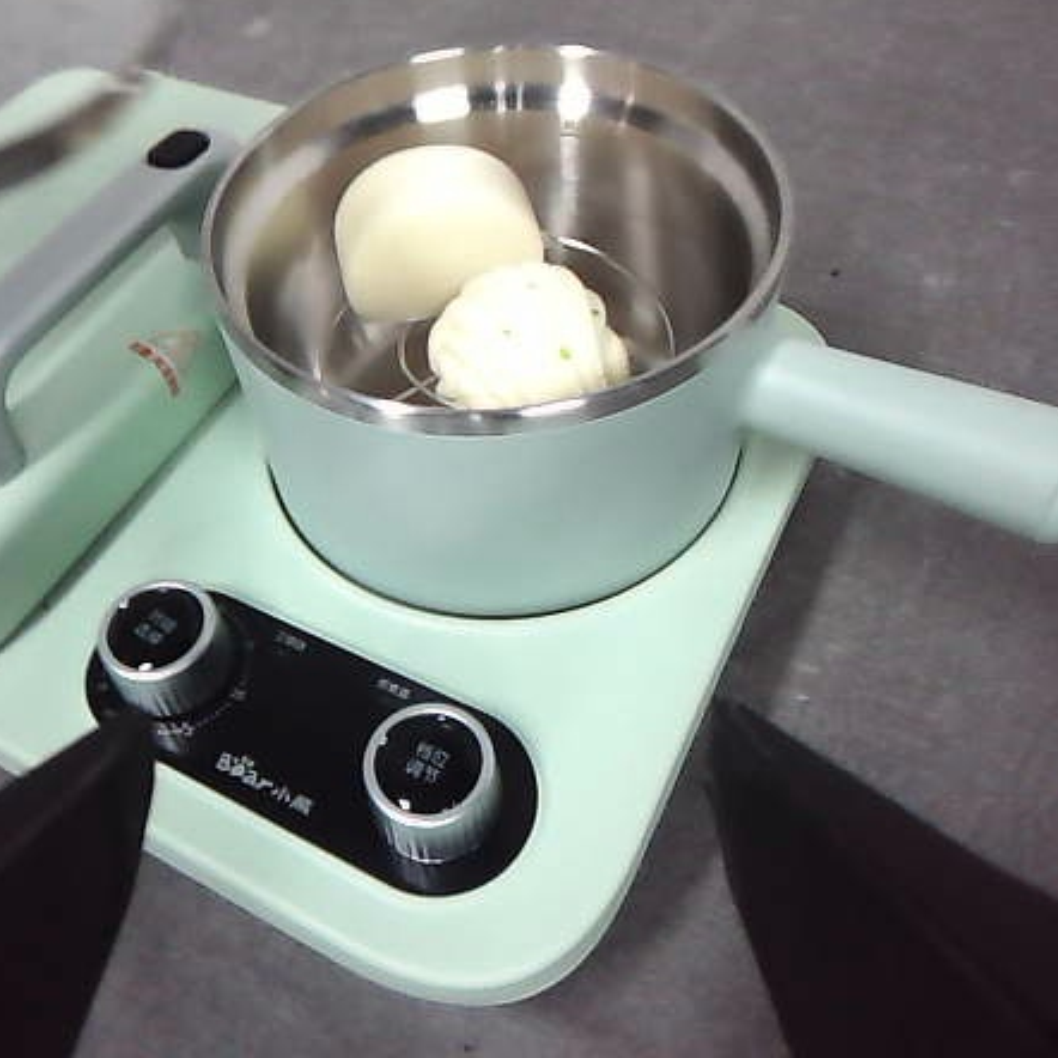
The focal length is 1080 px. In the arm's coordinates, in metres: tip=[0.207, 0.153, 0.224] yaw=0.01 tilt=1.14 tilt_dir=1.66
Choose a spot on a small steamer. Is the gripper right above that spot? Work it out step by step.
Small steamer: at (503, 341)
Going straight down, the gripper lands: below the image
Error right in the image: about 0.008 m
Error up in the image: about 0.165 m
Image right, in the arm's axes = (cos(yaw), sin(yaw)) = (cos(0.01), sin(0.01)) = (1.000, 0.010)
Image up, in the arm's axes = (-sin(yaw), cos(yaw)) = (-0.010, 1.000)
Move = error right * image right + error up * image up = 0.008 * (1.000, 0.010) + 0.165 * (-0.010, 1.000) = (0.006, 0.165) m
Goal = tip + move = (0.207, 0.153) + (0.006, 0.165) = (0.213, 0.318) m
Distance to move = sqrt(0.006^2 + 0.165^2) = 0.165 m
Lined up (within 0.02 m)? 0.165 >= 0.02, so no
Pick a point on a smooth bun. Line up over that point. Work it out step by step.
Smooth bun: at (436, 228)
Going straight down, the gripper lands: below the image
Error right in the image: about -0.010 m
Error up in the image: about 0.209 m
Image right, in the arm's axes = (cos(yaw), sin(yaw)) = (cos(0.01), sin(0.01)) = (1.000, 0.010)
Image up, in the arm's axes = (-sin(yaw), cos(yaw)) = (-0.010, 1.000)
Move = error right * image right + error up * image up = -0.010 * (1.000, 0.010) + 0.209 * (-0.010, 1.000) = (-0.012, 0.209) m
Goal = tip + move = (0.207, 0.153) + (-0.012, 0.209) = (0.195, 0.362) m
Distance to move = sqrt((-0.012)^2 + 0.209^2) = 0.209 m
Lined up already (within 0.02 m)? 0.209 >= 0.02, so no
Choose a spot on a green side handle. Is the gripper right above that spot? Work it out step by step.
Green side handle: at (922, 439)
Going straight down, the gripper lands: below the image
Error right in the image: about 0.104 m
Error up in the image: about 0.123 m
Image right, in the arm's axes = (cos(yaw), sin(yaw)) = (cos(0.01), sin(0.01)) = (1.000, 0.010)
Image up, in the arm's axes = (-sin(yaw), cos(yaw)) = (-0.010, 1.000)
Move = error right * image right + error up * image up = 0.104 * (1.000, 0.010) + 0.123 * (-0.010, 1.000) = (0.103, 0.124) m
Goal = tip + move = (0.207, 0.153) + (0.103, 0.124) = (0.310, 0.277) m
Distance to move = sqrt(0.103^2 + 0.124^2) = 0.161 m
Lined up (within 0.02 m)? 0.161 >= 0.02, so no
